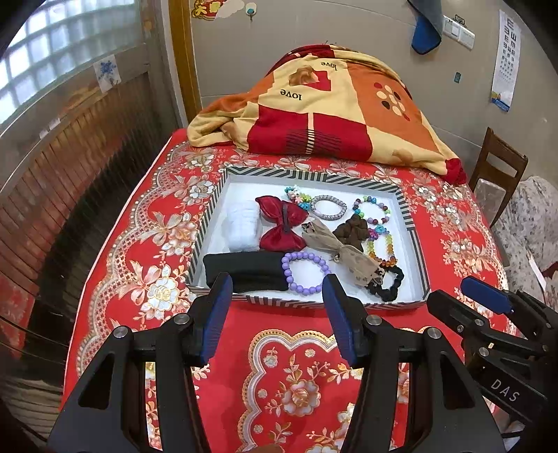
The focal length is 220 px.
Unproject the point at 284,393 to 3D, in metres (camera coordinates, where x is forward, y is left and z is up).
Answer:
(0.199, -0.009, -0.193)

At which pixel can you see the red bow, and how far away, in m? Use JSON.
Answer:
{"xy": [283, 223], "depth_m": 0.311}

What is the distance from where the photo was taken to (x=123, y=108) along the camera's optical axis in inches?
15.53

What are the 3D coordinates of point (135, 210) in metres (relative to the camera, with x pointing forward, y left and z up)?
(0.357, 0.276, 0.036)

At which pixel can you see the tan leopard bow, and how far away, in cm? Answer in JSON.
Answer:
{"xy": [344, 253], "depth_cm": 27.7}

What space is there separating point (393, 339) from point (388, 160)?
18.57 inches

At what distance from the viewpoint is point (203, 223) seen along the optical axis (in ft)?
0.979

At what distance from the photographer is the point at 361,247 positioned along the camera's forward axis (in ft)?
0.994

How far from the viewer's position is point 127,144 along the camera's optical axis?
0.458 meters

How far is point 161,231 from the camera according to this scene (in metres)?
0.330

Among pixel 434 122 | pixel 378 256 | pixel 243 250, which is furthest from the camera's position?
pixel 434 122

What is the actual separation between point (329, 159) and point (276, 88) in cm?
24.1

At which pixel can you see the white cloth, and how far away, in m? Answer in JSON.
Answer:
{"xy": [242, 225], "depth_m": 0.289}

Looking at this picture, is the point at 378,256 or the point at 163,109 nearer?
the point at 378,256

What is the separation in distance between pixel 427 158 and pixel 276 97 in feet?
1.368

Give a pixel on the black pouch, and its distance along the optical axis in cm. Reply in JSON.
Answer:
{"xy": [246, 271], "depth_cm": 26.0}

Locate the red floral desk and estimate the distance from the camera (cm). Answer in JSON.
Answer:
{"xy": [146, 244], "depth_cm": 31.4}

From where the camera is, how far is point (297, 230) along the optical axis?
33.2 centimetres

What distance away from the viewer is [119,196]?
18.00 inches

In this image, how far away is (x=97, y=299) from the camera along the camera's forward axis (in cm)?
24.6

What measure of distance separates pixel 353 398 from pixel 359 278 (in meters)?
0.162

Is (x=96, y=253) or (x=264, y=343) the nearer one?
(x=264, y=343)

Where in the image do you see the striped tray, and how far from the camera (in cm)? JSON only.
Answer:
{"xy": [407, 213], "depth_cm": 32.4}
